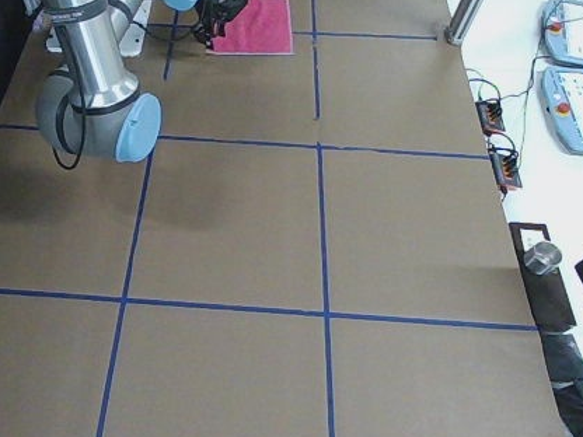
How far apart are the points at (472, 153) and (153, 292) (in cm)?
80.6
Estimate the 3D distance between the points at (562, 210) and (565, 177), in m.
0.105
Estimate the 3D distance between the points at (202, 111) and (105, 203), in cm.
33.8
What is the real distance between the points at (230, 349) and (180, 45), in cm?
83.0
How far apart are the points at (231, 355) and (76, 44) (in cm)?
61.9
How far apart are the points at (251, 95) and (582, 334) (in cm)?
89.6
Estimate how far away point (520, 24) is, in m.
1.645
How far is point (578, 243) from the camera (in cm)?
120.9
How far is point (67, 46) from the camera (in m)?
0.760
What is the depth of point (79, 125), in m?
0.847
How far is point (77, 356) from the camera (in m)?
0.963
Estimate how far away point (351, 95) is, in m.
1.334
